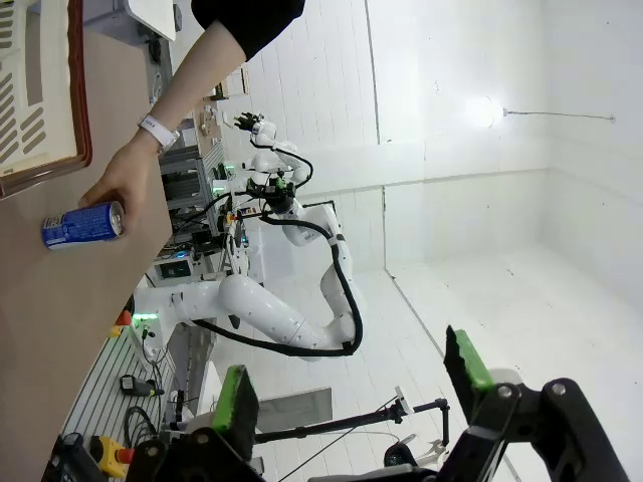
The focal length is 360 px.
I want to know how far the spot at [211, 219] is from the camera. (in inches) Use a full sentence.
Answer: Relative to the camera, the spot at [211, 219] sits at a depth of 102.2 in.
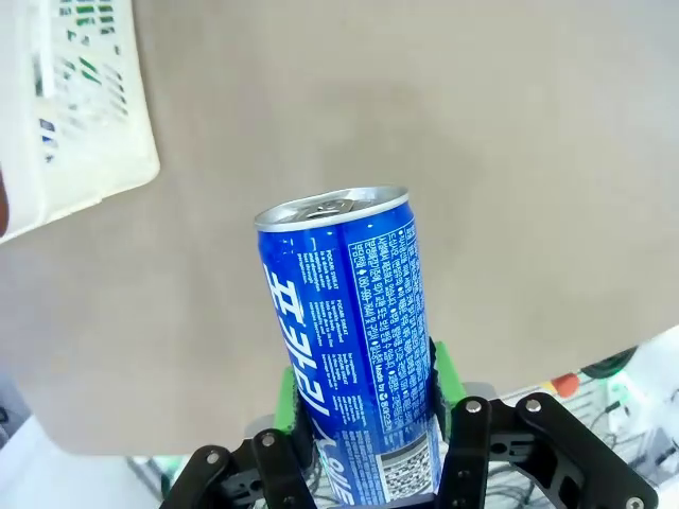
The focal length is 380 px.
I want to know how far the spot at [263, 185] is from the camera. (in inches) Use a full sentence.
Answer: Relative to the camera, the spot at [263, 185] sits at a depth of 13.0 in.
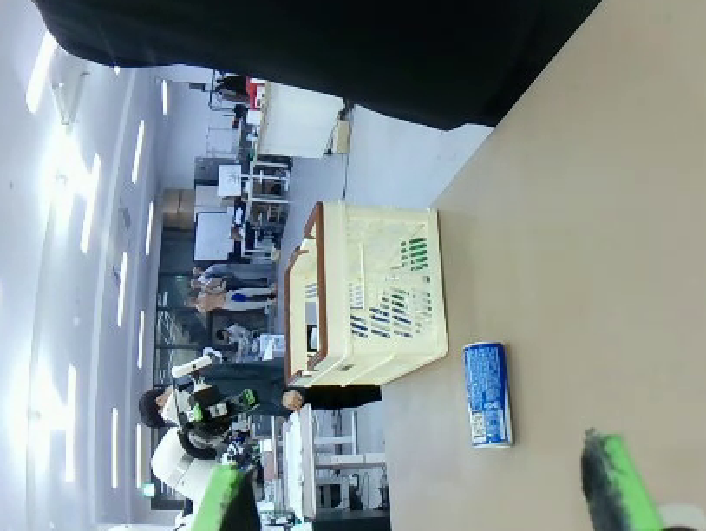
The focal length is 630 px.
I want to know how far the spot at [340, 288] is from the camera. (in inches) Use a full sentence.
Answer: Relative to the camera, the spot at [340, 288] sits at a depth of 37.3 in.
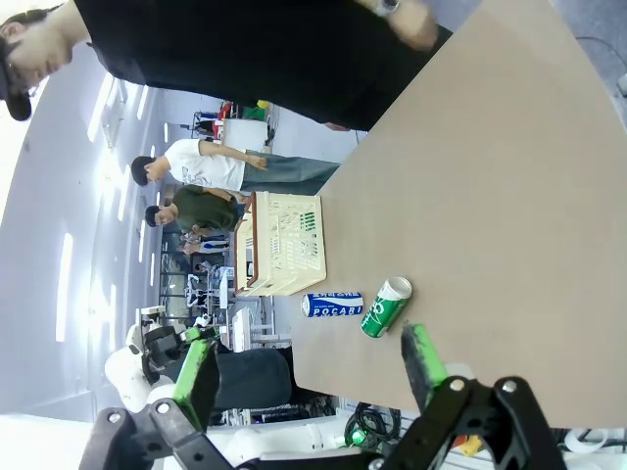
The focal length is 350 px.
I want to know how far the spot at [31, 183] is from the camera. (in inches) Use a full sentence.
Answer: Relative to the camera, the spot at [31, 183] sits at a depth of 92.3 in.
